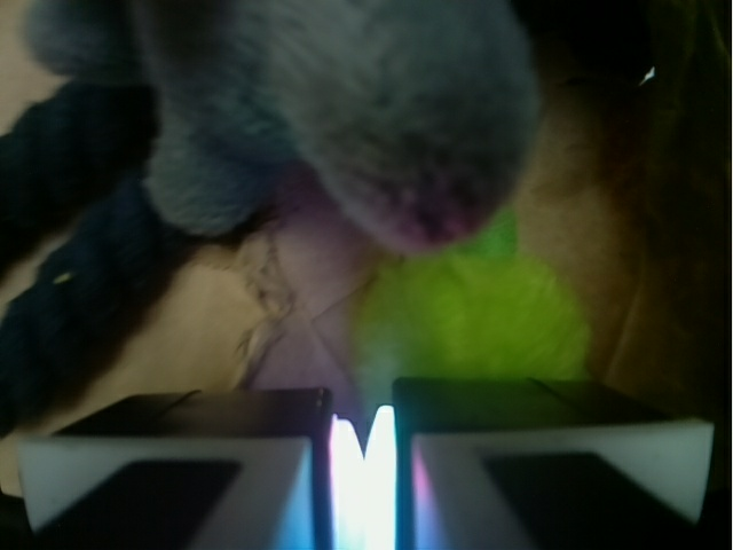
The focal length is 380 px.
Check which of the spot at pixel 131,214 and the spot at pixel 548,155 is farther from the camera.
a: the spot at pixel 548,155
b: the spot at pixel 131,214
a
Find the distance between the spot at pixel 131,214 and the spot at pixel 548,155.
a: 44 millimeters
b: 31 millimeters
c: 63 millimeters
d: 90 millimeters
d
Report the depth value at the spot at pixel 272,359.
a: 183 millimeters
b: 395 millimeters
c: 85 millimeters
c
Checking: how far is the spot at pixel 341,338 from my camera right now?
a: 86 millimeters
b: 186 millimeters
a
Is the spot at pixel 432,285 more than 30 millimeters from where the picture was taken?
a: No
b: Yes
b
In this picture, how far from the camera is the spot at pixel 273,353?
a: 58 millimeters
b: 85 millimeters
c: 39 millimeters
b
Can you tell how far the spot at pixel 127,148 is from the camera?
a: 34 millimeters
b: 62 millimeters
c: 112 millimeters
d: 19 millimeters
b
